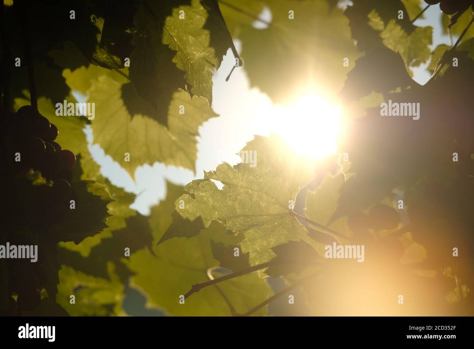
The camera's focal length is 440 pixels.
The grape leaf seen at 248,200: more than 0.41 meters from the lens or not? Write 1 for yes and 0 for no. 0
